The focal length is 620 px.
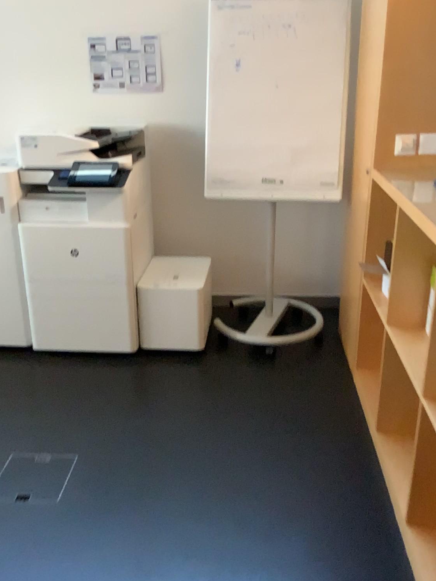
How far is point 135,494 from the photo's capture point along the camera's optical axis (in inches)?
92.9

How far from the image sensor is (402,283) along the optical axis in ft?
7.41

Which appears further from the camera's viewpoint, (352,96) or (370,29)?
(352,96)

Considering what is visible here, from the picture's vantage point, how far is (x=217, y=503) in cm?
231

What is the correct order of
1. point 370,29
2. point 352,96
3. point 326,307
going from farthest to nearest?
point 326,307, point 352,96, point 370,29

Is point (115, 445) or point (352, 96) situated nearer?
point (115, 445)

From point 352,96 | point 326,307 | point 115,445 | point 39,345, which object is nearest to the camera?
point 115,445

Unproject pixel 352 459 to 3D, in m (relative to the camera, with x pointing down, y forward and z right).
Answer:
(0.69, 2.56, 0.55)

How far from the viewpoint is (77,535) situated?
84.9 inches

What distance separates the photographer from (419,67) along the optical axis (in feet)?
8.24

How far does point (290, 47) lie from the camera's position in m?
3.12

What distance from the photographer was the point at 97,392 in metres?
3.08

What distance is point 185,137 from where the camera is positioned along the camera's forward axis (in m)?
3.67

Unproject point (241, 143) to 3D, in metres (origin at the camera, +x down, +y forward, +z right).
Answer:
(-0.77, 3.22, 0.12)

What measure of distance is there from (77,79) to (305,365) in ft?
6.86

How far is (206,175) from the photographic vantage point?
3.26 meters

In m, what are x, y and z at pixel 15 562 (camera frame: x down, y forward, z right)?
(0.89, 2.03, -0.66)

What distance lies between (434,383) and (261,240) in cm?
212

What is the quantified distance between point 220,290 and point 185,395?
1.10 m

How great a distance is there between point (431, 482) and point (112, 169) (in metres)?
2.01

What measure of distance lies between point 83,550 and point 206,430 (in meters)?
0.82

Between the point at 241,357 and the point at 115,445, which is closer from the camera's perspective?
the point at 115,445

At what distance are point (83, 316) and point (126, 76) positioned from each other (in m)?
1.41
